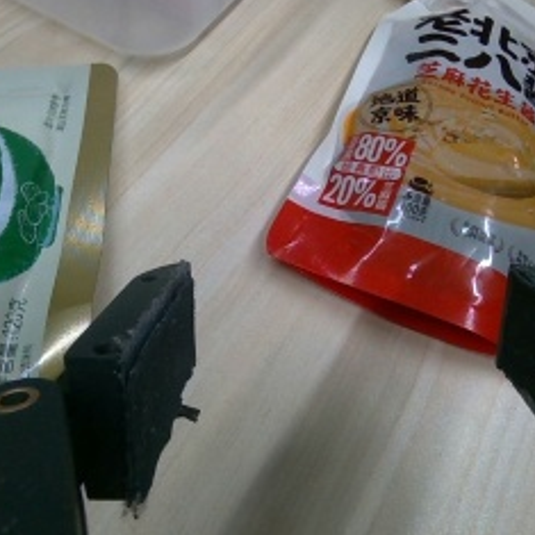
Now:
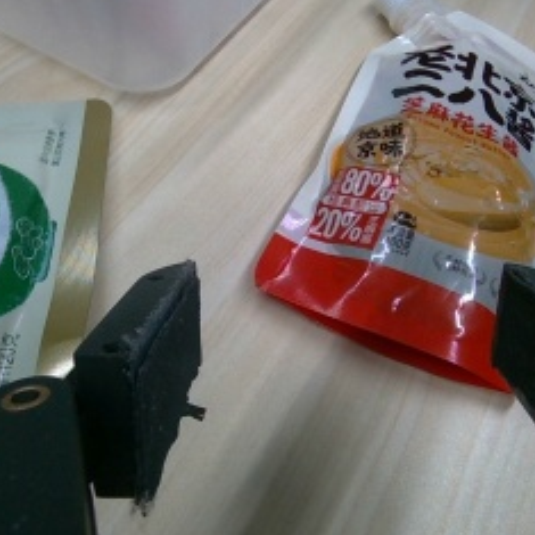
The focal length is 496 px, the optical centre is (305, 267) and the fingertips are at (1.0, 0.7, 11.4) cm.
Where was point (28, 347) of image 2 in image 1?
[36, 312]
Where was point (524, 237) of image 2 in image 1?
out of view
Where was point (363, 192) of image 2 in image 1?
[377, 158]
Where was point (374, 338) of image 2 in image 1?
[389, 305]
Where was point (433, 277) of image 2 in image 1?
[450, 243]
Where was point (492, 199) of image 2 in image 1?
[510, 165]
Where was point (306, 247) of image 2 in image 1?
[318, 213]
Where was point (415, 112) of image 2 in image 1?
[430, 77]
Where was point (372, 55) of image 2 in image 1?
[384, 20]
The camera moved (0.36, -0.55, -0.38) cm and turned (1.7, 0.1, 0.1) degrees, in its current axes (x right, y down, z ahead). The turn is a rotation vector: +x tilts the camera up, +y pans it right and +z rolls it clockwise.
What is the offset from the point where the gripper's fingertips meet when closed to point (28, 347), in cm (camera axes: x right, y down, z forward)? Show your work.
Same point in image 1: (36, 312)
Lens distortion: small
Corrected for the turn = (36, 312) rotated by (-1.7, -0.1, -0.1) degrees = (34, 327)
Shift in y = 327 − 347 = -20 px
Pixels from centre = 327 − 267 = 60 px
Depth = (focal length × move down − pixels from centre × move ahead) / shift = (496 × (-0.55) − 60 × (-0.38)) / (-20) = (-272.8 − (-22.8)) / (-20) = -250 / (-20) = 12.5 cm
Right of the camera = (x − centre x) × depth / focal length = (28 − 305) × 12.5 / 496 = -7.0 cm
Down from the camera = (y − centre y) × depth / focal length = (347 − 267) × 12.5 / 496 = 2.0 cm
From the fingertips = (right, down, depth) − fingertips = (-7.0, 2.0, 12.5) − (1.0, 0.7, 11.4) = (-8.0, 1.3, 1.1) cm
Between the fingers? no
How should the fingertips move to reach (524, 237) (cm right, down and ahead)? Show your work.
Same point in image 1: out of view, so can't triangulate
Depth by eye ≈ 16.3 cm
Right of the camera = (x − centre x) × depth / focal length = (524 − 305) × 16.3 / 496 = 7.2 cm
Down from the camera = (y − centre y) × depth / focal length = (237 − 267) × 16.3 / 496 = -1.0 cm
From the fingertips = (right, down, depth) − fingertips = (7.2, -1.0, 16.3) − (1.0, 0.7, 11.4) = (6.2, -1.7, 4.9) cm
Between the fingers? no
